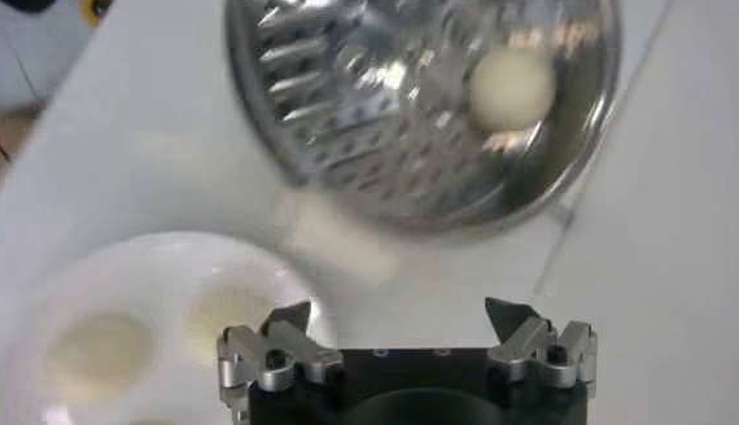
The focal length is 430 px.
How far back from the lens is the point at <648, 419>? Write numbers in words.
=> Fifty-seven centimetres
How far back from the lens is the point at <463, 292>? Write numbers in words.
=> Fifty-four centimetres
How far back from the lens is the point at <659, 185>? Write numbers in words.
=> Fifty-eight centimetres
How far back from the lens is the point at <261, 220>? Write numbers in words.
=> Forty-six centimetres
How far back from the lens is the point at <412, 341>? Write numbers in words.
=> Fifty-two centimetres
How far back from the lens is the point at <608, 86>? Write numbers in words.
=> Thirty-three centimetres
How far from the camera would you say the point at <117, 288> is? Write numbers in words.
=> Forty-one centimetres
